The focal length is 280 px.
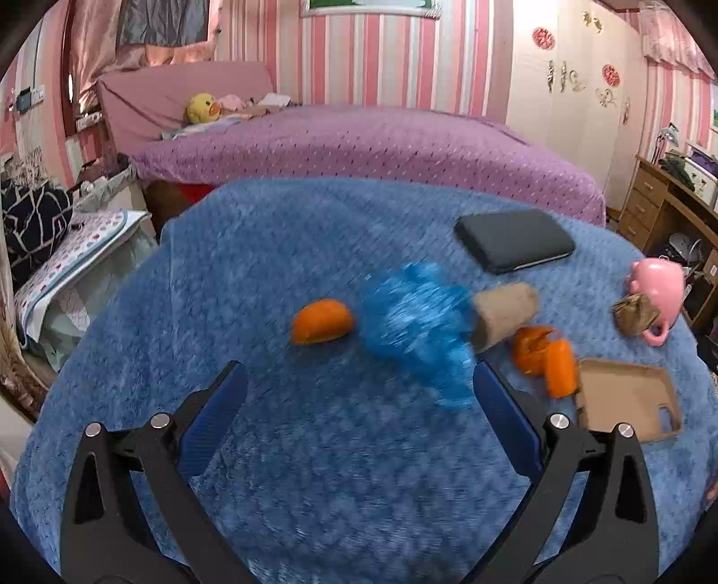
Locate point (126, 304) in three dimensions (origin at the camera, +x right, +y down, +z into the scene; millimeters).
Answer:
(-210, 17, 185)

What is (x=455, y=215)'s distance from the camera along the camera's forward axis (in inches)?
11.68

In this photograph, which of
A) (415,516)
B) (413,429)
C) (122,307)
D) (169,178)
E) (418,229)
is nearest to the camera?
(415,516)

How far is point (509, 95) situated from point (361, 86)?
1.394 metres

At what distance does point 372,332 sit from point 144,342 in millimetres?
169

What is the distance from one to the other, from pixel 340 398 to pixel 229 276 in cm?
14.0

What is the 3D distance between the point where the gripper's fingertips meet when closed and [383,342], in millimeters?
20

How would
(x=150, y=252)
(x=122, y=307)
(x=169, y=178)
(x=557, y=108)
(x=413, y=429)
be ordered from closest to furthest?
1. (x=413, y=429)
2. (x=122, y=307)
3. (x=150, y=252)
4. (x=169, y=178)
5. (x=557, y=108)

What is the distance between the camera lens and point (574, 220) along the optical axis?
31.6 cm

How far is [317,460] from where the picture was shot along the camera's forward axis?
0.392 ft

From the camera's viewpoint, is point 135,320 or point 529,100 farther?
point 529,100

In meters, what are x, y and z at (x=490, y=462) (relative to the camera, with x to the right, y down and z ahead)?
(0.072, 0.096, 0.115)

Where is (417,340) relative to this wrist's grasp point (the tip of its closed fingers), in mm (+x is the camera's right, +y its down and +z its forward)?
(30, -7, 8)

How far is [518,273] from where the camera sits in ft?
0.779

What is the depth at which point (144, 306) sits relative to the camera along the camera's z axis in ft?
0.606

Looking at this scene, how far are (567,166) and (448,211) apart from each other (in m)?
0.956

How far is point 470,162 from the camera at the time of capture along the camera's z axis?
761mm

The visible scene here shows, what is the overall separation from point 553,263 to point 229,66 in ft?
8.402

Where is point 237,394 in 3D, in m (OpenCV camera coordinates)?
(-0.047, 0.042, 0.095)

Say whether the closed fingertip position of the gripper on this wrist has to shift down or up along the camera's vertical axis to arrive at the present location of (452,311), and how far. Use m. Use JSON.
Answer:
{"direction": "up", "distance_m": 0.021}

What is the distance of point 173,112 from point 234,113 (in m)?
0.461

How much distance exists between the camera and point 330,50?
1954mm

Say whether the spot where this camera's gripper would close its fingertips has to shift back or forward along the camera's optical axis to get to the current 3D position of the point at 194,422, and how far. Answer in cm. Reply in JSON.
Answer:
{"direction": "back", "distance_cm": 6.7}

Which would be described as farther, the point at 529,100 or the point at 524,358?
the point at 529,100

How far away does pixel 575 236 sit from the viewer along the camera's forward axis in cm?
28.9

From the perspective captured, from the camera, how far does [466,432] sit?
131 millimetres

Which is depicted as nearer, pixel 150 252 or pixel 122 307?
pixel 122 307
